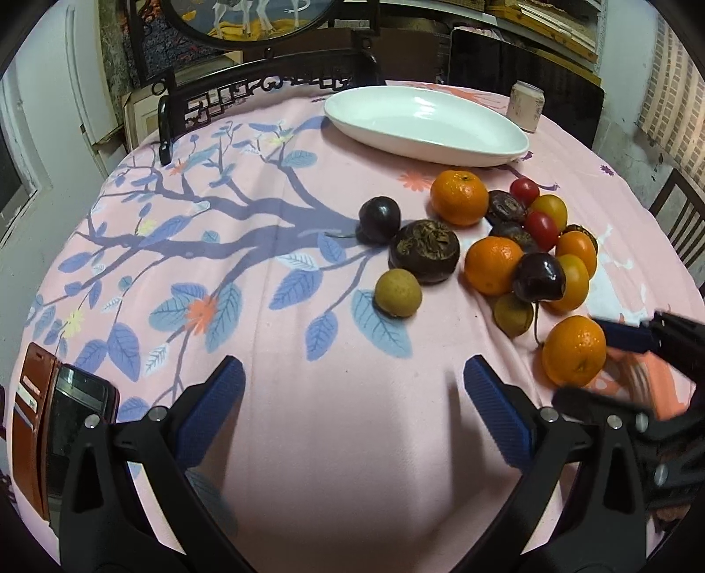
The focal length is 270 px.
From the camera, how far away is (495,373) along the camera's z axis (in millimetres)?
90

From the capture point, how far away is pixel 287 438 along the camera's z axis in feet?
0.349

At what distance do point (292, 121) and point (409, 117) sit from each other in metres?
0.163

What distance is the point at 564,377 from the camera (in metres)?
0.103

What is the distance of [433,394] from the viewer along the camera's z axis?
0.120 m

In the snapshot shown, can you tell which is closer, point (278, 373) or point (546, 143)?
point (278, 373)

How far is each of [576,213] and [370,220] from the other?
248mm

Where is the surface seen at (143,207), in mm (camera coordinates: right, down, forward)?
(-225, -78, 220)

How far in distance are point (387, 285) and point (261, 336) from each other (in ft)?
0.237

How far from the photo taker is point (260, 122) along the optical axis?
0.320 meters

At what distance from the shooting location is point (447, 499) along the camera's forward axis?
3.42 inches

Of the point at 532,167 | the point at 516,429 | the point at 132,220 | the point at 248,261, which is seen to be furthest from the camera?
the point at 532,167

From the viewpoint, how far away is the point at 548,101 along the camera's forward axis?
114.3 cm

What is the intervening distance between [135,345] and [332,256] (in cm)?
14.6

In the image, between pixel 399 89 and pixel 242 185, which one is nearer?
pixel 242 185

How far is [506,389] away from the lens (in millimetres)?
79

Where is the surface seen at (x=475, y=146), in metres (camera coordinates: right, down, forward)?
(0.148, -0.160, 0.275)

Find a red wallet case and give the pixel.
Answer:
(31, 433)
